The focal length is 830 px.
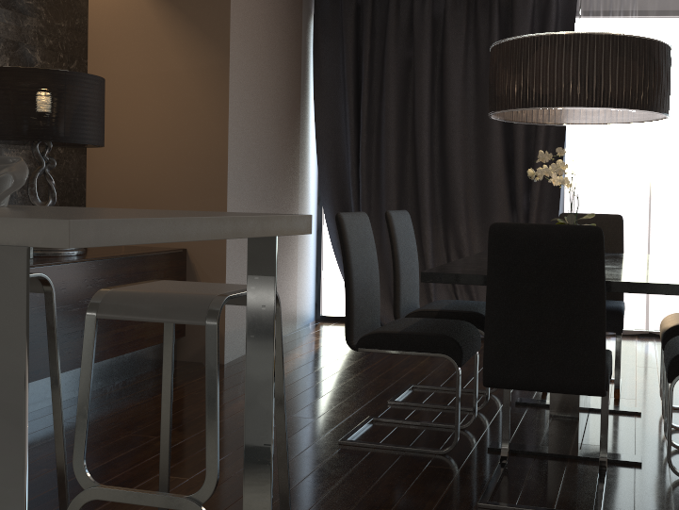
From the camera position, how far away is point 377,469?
319 centimetres

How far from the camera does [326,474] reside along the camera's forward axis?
3.14 metres

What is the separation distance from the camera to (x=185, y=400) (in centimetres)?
427

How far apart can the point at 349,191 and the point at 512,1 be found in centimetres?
193

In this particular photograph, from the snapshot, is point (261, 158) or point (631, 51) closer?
point (631, 51)

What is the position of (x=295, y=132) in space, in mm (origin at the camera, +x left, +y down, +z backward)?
(323, -909, -6191)

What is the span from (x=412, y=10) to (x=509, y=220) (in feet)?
5.78

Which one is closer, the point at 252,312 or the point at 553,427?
the point at 252,312

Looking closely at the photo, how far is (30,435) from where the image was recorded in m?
3.68

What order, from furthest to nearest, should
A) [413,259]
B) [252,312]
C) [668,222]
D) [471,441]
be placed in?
[668,222] > [413,259] > [471,441] > [252,312]

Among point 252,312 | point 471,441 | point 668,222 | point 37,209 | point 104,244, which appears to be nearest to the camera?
point 104,244

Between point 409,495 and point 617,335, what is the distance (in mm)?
1785

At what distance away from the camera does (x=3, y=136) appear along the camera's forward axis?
4.24 m

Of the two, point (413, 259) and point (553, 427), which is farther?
point (413, 259)

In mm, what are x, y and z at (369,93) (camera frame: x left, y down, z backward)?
(-235, -1246, -6383)

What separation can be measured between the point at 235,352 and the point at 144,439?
170cm

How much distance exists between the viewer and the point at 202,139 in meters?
5.08

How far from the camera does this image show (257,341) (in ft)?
5.94

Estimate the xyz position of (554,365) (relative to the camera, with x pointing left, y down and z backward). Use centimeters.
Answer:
(-70, 36, -268)

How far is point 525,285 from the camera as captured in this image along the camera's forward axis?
105 inches

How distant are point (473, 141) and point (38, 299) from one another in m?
3.47

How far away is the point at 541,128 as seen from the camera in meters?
6.04

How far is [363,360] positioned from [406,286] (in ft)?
3.83
